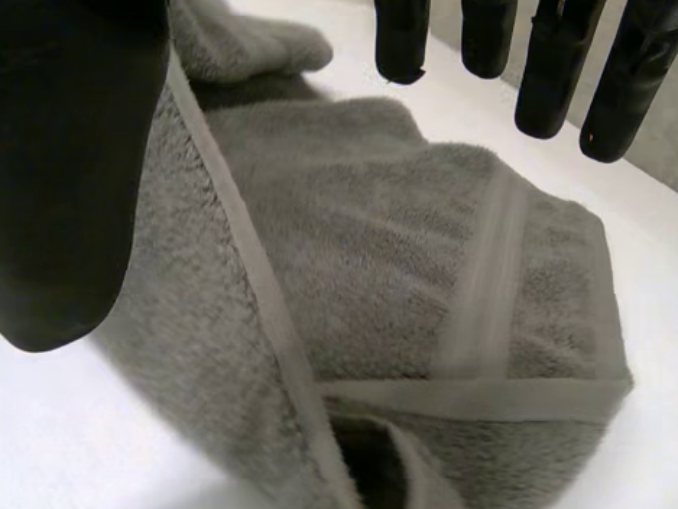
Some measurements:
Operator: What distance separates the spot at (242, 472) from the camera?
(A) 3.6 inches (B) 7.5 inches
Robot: (B)
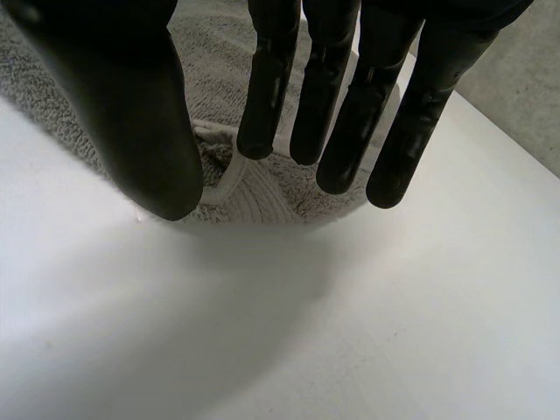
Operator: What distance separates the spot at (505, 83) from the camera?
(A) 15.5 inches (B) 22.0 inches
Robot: (B)
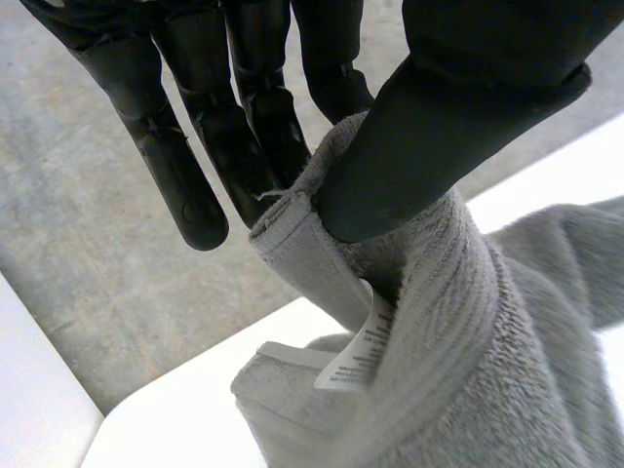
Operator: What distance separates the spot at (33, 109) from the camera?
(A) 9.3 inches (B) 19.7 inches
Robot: (B)
